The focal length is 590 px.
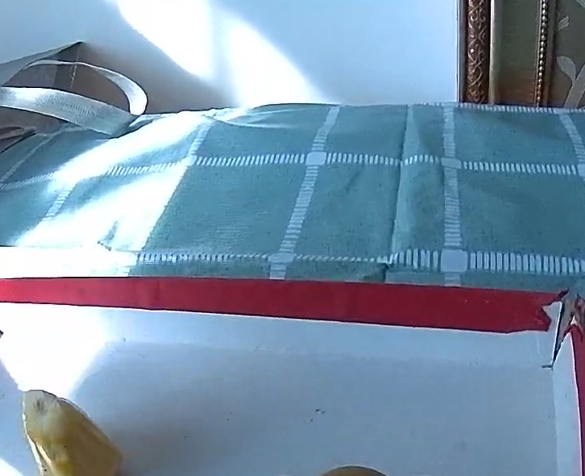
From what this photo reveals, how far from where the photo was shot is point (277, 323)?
0.257m

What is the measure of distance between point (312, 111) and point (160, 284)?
24.3cm

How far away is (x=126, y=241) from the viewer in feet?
1.159

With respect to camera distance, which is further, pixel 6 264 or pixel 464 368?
pixel 6 264

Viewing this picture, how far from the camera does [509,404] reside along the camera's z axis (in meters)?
0.218

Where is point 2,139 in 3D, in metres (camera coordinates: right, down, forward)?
(-0.282, -0.105, 0.536)

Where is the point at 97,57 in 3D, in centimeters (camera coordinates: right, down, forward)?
(-22.8, -21.7, 66.4)

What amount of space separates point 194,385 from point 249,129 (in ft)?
0.793

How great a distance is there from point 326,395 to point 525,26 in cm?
37.8

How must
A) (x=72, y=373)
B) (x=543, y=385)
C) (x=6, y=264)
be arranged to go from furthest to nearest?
(x=6, y=264), (x=72, y=373), (x=543, y=385)

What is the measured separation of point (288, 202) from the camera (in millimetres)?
364

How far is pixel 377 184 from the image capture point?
1.209 feet

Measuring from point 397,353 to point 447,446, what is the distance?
4.9 centimetres

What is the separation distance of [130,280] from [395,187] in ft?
0.564

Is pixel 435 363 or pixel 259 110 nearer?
pixel 435 363

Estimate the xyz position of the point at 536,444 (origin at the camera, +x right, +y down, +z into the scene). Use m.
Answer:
(0.090, 0.074, 0.201)

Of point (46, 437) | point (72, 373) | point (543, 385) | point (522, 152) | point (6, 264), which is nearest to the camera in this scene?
point (46, 437)

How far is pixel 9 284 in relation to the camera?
293mm

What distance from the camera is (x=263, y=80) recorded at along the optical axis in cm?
64.8

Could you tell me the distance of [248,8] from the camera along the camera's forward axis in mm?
602

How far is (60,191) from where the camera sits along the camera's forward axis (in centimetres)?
42.3

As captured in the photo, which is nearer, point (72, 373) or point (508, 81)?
point (72, 373)

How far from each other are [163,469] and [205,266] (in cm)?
12.8
